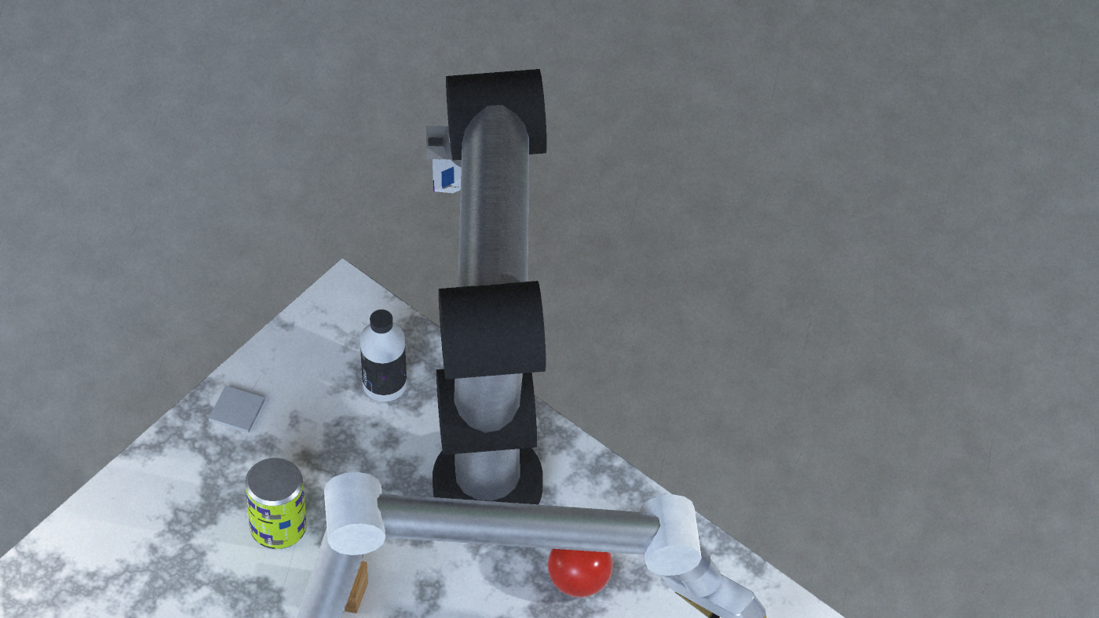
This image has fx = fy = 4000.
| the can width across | 0.07 m |
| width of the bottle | 0.06 m |
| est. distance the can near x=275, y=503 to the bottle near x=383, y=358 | 0.27 m |
